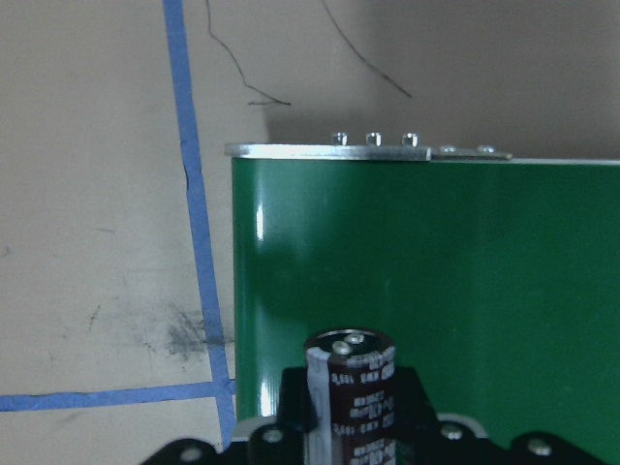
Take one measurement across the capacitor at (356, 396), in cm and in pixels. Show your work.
Physical span ≈ 2.6 cm
Edges: (310, 397), (393, 396)
Span in pixels = √((393 - 310)² + (397 - 396)²) = 83 px
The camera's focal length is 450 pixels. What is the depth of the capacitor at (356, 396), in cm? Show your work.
Distance = focal length · physical span / span in pixels = 450 · 2.6 / 83 = 14.1 cm
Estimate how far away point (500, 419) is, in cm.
19.8
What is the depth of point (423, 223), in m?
0.18
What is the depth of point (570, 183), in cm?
18.0
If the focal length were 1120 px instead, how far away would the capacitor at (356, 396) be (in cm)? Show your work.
Distance = focal length · physical span / span in pixels = 1120 · 2.6 / 83 = 35.1 cm
